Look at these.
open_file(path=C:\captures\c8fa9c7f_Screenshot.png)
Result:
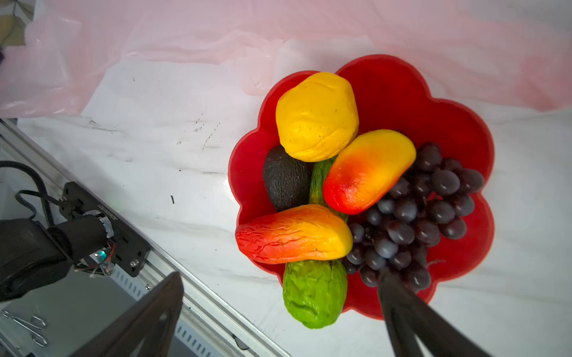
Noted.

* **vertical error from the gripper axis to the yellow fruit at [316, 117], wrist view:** up by 2.0 inches
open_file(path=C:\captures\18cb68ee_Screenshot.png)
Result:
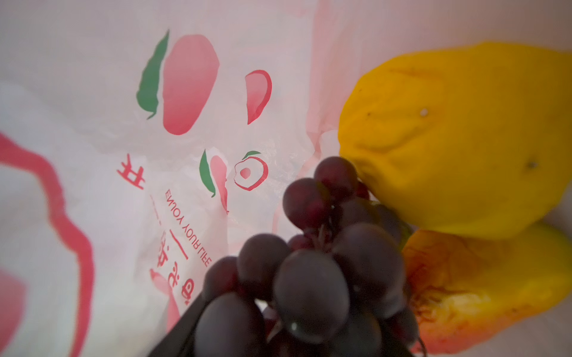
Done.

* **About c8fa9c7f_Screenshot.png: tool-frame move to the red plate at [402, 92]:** right by 4.6 inches / up by 2.5 inches / forward by 5.1 inches
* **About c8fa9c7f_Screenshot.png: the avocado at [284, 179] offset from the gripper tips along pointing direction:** 4.8 inches
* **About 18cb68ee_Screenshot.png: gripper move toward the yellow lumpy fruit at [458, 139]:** right by 2.5 inches / up by 2.6 inches / forward by 0.2 inches
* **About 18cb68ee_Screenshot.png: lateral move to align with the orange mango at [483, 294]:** right by 3.4 inches
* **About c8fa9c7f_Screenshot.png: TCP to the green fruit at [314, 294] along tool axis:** 2.0 inches
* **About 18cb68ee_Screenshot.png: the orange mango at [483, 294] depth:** 3.3 inches
